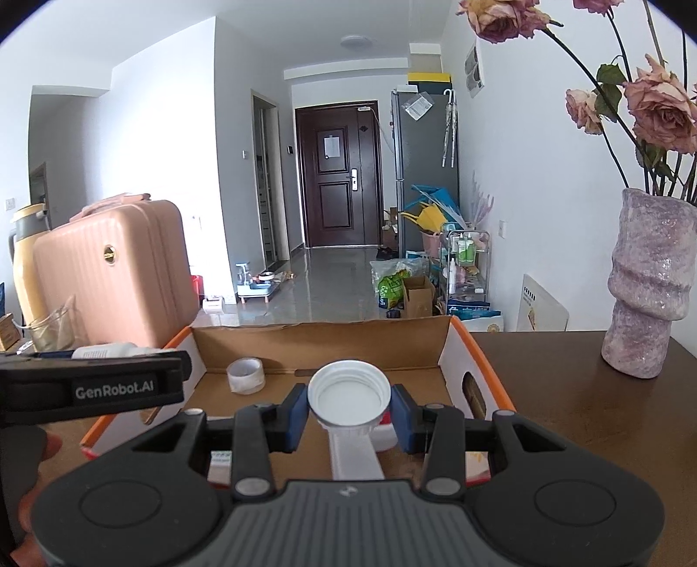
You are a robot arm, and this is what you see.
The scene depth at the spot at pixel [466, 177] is 7.5 ft.
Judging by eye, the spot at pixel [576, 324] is 2.7 ft from the camera.
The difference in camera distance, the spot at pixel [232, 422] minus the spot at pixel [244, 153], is -8.9 ft.
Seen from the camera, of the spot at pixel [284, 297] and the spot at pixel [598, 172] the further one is the spot at pixel [284, 297].
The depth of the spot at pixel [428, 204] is 7.9 ft.
